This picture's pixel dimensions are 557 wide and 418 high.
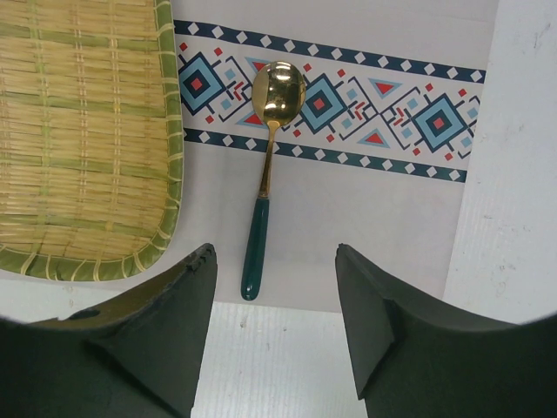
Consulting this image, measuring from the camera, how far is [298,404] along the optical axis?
0.30 m

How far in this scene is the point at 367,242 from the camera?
0.923 ft

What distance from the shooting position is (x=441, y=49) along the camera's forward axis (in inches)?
10.28

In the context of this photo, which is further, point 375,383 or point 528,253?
point 528,253

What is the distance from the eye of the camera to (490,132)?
0.898 feet

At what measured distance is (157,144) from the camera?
0.25 metres

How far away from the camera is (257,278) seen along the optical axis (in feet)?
0.91

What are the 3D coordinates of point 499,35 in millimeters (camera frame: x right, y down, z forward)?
(172, -137, 261)

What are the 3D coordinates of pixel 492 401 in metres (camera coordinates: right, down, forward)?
(0.030, 0.027, 0.047)

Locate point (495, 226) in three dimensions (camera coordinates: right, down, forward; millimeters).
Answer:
(182, 13, 283)

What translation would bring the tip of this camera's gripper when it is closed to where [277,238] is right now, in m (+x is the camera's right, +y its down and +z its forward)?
(-0.001, 0.004, 0.130)

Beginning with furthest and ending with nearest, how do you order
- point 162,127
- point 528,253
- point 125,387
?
point 528,253, point 162,127, point 125,387

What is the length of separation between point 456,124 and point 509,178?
0.07 meters

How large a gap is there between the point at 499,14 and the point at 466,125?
0.09 m

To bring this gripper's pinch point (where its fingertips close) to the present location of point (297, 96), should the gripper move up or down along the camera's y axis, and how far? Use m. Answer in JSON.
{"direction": "up", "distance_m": 0.101}

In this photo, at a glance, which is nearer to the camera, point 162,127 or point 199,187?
point 162,127

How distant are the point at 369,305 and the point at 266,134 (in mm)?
193

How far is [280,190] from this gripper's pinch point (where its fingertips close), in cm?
12.9

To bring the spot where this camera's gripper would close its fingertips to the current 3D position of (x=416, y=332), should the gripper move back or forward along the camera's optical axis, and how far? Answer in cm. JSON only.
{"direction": "back", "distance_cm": 8.5}

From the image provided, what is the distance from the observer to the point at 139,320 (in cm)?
6.9

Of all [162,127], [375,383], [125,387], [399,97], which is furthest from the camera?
[399,97]

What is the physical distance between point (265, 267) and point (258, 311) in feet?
0.13

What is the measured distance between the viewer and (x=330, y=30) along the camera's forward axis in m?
0.26

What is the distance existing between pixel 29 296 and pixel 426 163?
1.134ft

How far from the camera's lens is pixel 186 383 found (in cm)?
10.1

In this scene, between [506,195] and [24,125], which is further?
[506,195]

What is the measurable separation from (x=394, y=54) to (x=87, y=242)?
0.911 feet
